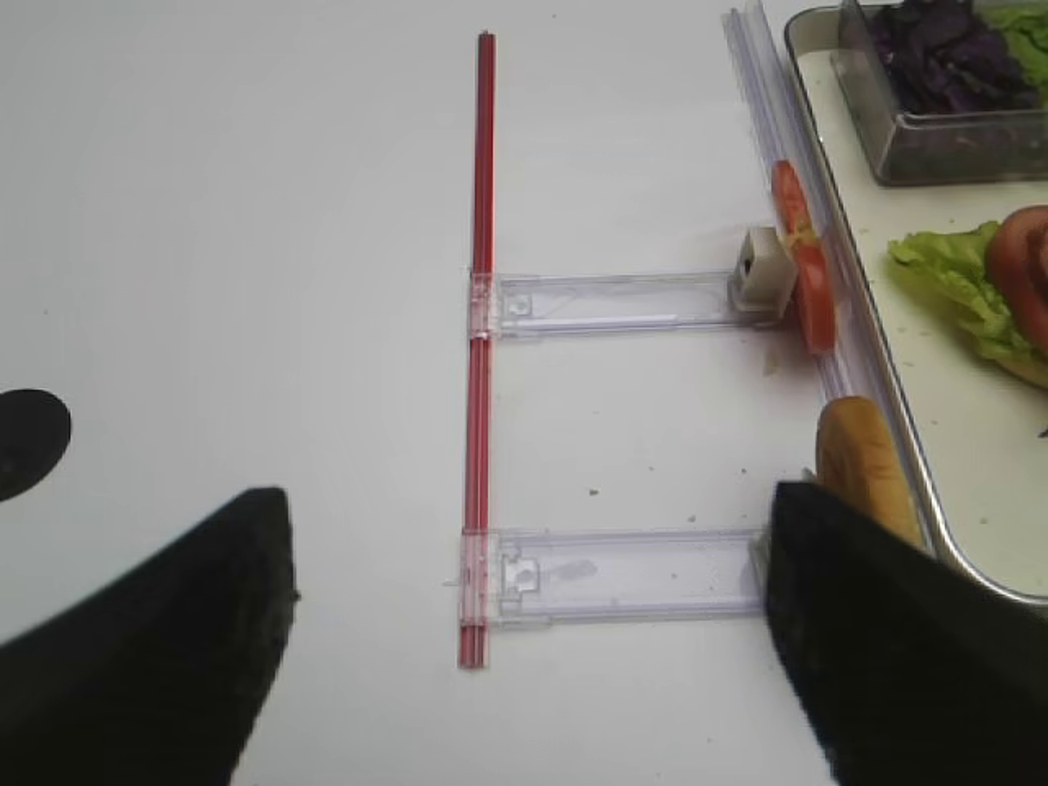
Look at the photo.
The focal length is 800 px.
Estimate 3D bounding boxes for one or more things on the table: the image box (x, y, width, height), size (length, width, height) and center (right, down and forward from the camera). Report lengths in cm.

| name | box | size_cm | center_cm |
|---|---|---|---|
| clear plastic rail | [470, 228, 326, 111] | [15.1, 3.7, 4.5] | [4.8, -5.7, 38.6] |

